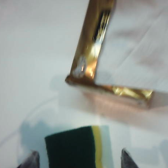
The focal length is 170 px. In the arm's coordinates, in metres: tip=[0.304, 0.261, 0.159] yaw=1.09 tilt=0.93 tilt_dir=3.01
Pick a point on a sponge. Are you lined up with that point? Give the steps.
Sponge: pixel (74, 153)
Where the gripper would land if lowered vertically: (131, 146)
Error right in the picture ≈ -0.064 m
Error up in the picture ≈ -0.011 m
Picture right, in the arm's axes = (cos(yaw), sin(yaw)) = (cos(1.09), sin(1.09)) = (0.462, 0.887)
Picture up, in the arm's axes = (-sin(yaw), cos(yaw)) = (-0.887, 0.462)
Move = error right · picture right + error up · picture up = -0.064 · (0.462, 0.887) + (-0.011) · (-0.887, 0.462) = (-0.020, -0.062) m
Target = tip + move = (0.304, 0.261) + (-0.020, -0.062) = (0.284, 0.199) m
Length of the move = √((-0.020)² + (-0.062)²) = 0.065 m
Lined up (within 0.02 m)? 0.065 ≥ 0.02, so no
